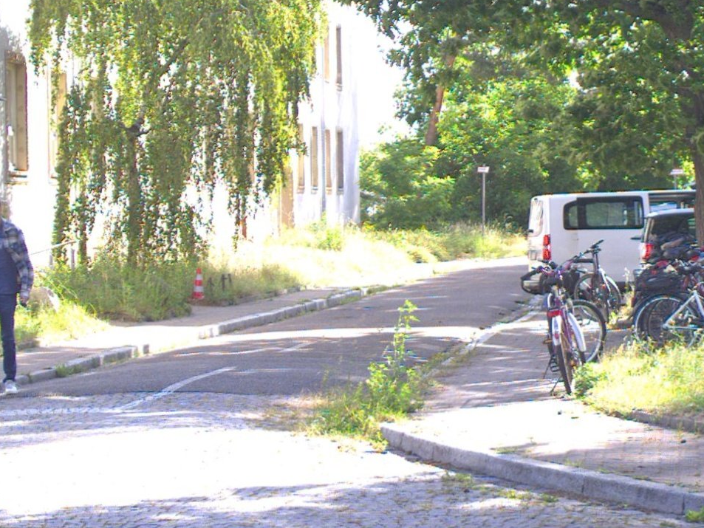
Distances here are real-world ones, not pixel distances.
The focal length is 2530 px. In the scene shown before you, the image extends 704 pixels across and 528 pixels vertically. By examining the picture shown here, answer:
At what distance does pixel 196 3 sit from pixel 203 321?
312 inches

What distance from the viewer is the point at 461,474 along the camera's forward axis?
1523 cm

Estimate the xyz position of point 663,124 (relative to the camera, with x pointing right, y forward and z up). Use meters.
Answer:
(4.01, 32.65, 1.79)

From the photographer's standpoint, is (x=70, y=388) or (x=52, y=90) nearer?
(x=70, y=388)

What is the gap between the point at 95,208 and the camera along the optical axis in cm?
4289

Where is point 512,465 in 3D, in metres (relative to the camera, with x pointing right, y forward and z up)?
(0.95, 15.04, -1.19)

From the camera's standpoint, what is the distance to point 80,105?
47.5 metres

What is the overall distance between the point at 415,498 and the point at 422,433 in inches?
126

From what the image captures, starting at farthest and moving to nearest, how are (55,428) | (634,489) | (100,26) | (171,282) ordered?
1. (100,26)
2. (171,282)
3. (55,428)
4. (634,489)

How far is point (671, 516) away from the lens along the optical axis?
1321 centimetres

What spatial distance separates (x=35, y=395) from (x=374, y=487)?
27.4ft

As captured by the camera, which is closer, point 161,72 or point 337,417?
point 337,417

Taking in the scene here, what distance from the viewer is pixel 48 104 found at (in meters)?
44.6

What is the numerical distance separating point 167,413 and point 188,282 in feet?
61.1

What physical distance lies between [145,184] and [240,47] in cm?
284

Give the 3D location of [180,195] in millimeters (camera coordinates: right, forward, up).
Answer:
(-2997, 44291, 1193)

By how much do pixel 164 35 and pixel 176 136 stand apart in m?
3.13

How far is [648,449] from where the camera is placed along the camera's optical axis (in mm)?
15472

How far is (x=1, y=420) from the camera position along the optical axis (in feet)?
63.9

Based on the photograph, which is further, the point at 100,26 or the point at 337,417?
the point at 100,26

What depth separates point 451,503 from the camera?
13.7 metres

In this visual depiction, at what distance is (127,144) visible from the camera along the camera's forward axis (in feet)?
142

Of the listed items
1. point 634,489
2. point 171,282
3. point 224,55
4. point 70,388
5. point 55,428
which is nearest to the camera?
point 634,489
